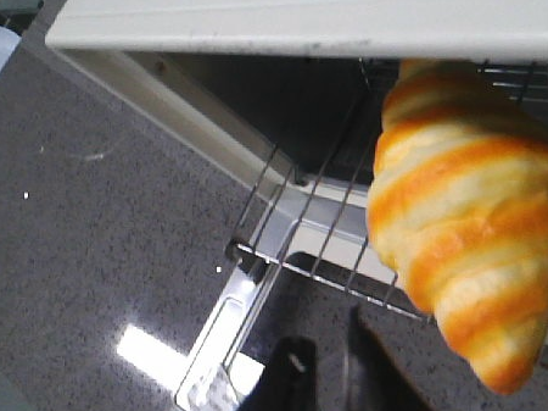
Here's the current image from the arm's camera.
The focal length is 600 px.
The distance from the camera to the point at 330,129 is 0.372 m.
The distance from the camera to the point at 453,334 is 0.206 m.
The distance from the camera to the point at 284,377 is 0.093 m.
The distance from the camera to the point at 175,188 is 0.514 m.
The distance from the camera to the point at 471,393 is 0.288 m.
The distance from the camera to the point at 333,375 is 0.339 m.
